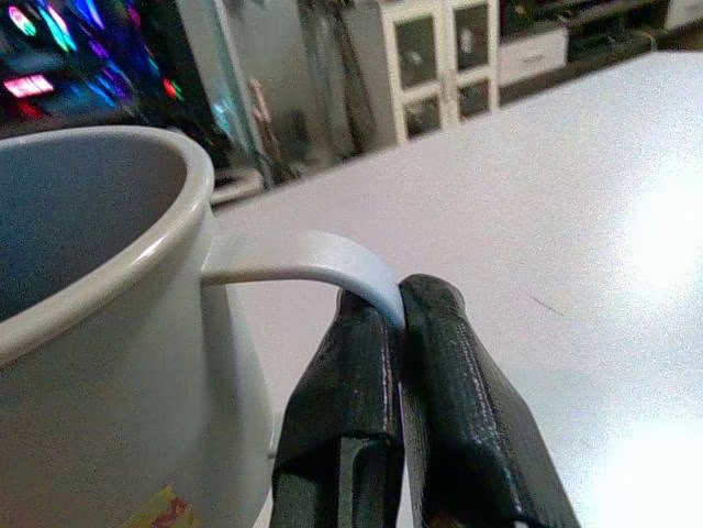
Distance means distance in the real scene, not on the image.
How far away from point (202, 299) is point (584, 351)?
0.913 ft

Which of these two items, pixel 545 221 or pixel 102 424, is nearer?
pixel 102 424

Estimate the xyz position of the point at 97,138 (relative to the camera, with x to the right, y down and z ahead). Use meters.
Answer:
(-0.069, -0.033, 0.117)

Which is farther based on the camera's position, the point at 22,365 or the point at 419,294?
the point at 419,294

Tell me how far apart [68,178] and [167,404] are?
0.257ft

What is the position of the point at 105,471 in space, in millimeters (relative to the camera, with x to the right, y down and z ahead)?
(-43, 36, 76)

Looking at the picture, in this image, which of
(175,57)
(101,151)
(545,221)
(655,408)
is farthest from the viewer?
(175,57)

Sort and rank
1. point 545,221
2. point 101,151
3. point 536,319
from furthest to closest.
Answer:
1. point 545,221
2. point 536,319
3. point 101,151

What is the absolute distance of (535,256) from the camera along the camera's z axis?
394mm

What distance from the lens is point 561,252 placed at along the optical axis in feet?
1.282

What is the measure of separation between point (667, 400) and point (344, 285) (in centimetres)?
25.3

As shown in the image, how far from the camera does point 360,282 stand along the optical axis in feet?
0.269

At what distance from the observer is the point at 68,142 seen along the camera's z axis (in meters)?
0.118

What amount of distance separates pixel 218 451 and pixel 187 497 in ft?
0.033

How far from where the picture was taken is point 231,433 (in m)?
0.101

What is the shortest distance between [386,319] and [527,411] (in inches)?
1.11

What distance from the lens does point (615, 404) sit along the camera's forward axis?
0.254 metres

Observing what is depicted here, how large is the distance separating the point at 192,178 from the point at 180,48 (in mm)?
1045

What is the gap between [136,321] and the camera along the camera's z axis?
0.070 m

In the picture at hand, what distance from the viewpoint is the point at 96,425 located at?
0.071 meters

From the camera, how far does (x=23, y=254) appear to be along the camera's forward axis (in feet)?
0.422

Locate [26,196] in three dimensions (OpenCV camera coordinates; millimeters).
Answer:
(-92, -18, 122)

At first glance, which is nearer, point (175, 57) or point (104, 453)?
point (104, 453)
